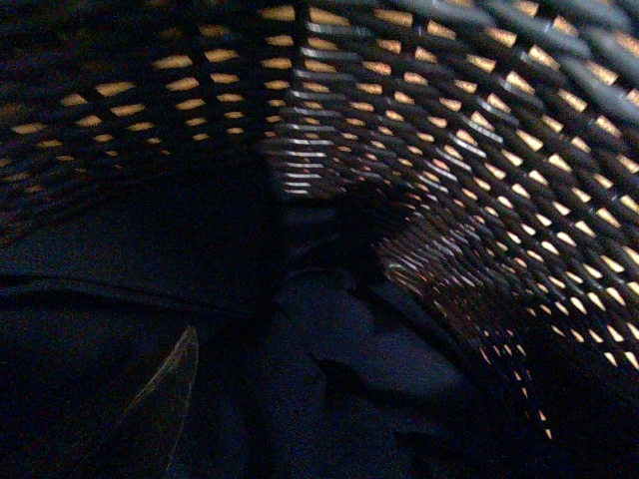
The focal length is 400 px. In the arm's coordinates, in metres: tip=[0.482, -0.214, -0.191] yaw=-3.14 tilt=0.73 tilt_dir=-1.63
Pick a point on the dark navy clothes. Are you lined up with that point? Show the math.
Dark navy clothes: pixel (329, 339)
Going straight down, the gripper lands at: (323, 329)
Error right in the image ≈ 0.003 m
Error up in the image ≈ -0.005 m
Image right, in the arm's axes = (cos(yaw), sin(yaw)) = (cos(-3.14), sin(-3.14)) = (-1.000, -0.002)
Image up, in the arm's axes = (-sin(yaw), cos(yaw)) = (0.002, -1.000)
Move = error right * image right + error up * image up = 0.003 * (-1.000, -0.002) + (-0.005) * (0.002, -1.000) = (-0.003, 0.005) m
Target = tip + move = (0.482, -0.214) + (-0.003, 0.005) = (0.479, -0.209) m
Distance to move = sqrt((-0.003)^2 + 0.005^2) = 0.006 m
Lined up (within 0.02 m)? 0.006 < 0.02, so yes
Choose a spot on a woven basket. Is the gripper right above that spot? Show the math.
Woven basket: pixel (448, 130)
Going straight down, the gripper lands at: (323, 329)
Error right in the image ≈ 0.035 m
Error up in the image ≈ 0.066 m
Image right, in the arm's axes = (cos(yaw), sin(yaw)) = (cos(-3.14), sin(-3.14)) = (-1.000, -0.002)
Image up, in the arm's axes = (-sin(yaw), cos(yaw)) = (0.002, -1.000)
Move = error right * image right + error up * image up = 0.035 * (-1.000, -0.002) + 0.066 * (0.002, -1.000) = (-0.035, -0.066) m
Target = tip + move = (0.482, -0.214) + (-0.035, -0.066) = (0.447, -0.280) m
Distance to move = sqrt((-0.035)^2 + (-0.066)^2) = 0.075 m
Lined up (within 0.02 m)? 0.075 >= 0.02, so no
